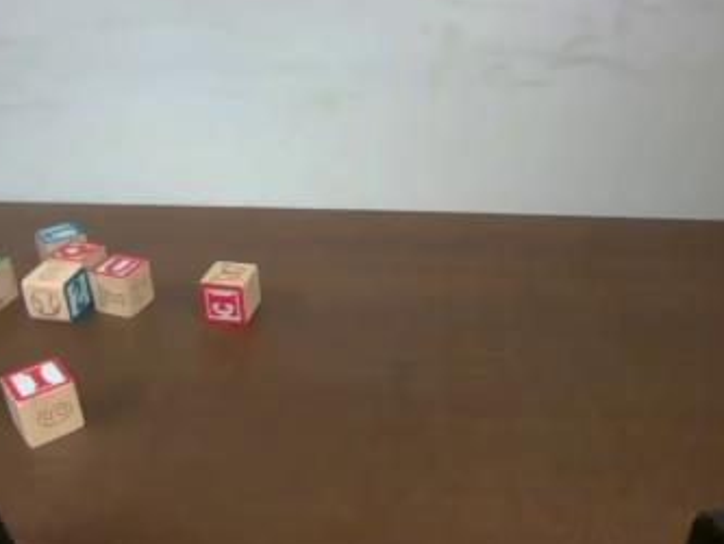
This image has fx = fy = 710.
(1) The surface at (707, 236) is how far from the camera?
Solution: Maybe 585mm.
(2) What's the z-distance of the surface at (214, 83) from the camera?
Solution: I'd estimate 594mm.
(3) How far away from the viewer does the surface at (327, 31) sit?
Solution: It's about 567mm away.
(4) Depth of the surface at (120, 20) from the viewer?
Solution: Maybe 574mm.
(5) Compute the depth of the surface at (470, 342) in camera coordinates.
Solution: Roughly 448mm.
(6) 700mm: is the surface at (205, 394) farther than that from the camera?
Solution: nope
